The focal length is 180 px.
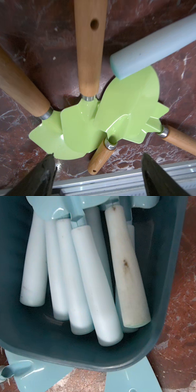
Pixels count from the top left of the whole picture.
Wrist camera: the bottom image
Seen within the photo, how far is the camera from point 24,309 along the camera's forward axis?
0.21 meters

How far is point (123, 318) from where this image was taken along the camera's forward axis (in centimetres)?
15.4

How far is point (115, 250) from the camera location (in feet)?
0.51

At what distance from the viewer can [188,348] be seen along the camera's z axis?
0.19 m

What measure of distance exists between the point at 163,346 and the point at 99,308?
0.317ft

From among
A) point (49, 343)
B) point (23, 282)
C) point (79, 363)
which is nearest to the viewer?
point (79, 363)

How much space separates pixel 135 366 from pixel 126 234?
132mm

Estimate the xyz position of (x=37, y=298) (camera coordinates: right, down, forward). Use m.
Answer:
(-0.063, 0.005, 0.200)

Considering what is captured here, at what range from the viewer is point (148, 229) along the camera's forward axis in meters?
0.19

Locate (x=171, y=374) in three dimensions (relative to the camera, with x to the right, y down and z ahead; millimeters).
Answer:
(88, 90, 198)

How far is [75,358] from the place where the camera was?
0.16m

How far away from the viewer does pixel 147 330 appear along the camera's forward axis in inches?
5.85

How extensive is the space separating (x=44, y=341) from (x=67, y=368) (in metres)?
0.05

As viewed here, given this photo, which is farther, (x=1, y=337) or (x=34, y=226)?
(x=34, y=226)

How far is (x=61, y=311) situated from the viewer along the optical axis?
0.612 ft

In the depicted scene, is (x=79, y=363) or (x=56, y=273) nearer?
(x=79, y=363)

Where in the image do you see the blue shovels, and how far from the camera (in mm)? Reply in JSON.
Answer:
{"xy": [93, 281], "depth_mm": 161}

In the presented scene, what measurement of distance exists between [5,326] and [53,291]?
5.3cm
